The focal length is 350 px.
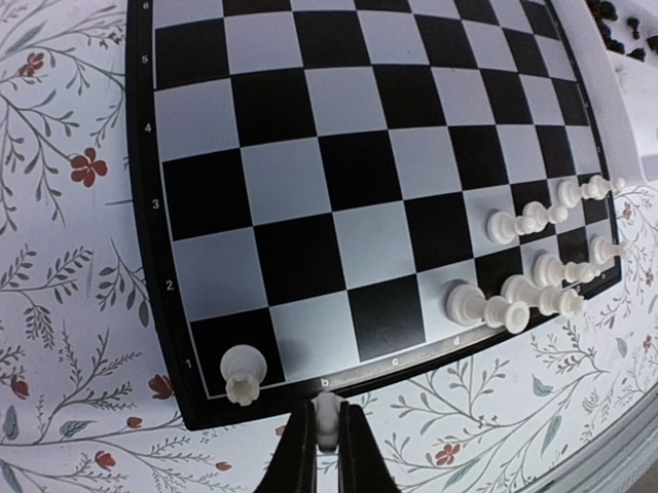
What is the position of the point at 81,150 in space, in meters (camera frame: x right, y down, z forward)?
(-0.112, -0.042, 0.130)

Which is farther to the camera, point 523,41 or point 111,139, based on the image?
point 523,41

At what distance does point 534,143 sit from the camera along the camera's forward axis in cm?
16.6

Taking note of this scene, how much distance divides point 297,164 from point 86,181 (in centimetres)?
9.6

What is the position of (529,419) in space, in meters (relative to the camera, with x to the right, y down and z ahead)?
(0.133, 0.116, 0.182)

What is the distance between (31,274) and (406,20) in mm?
221

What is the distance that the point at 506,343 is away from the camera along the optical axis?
177 mm

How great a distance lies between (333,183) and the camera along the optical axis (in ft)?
0.455

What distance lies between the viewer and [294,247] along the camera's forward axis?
135 millimetres

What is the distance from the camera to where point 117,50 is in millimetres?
134

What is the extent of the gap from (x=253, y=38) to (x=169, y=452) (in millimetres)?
194

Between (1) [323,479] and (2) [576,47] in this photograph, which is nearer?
(1) [323,479]

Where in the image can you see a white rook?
[243, 373]

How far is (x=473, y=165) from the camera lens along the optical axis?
0.155 meters

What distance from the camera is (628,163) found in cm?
17.8

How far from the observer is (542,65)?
0.173 m

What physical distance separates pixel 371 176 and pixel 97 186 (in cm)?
12.1
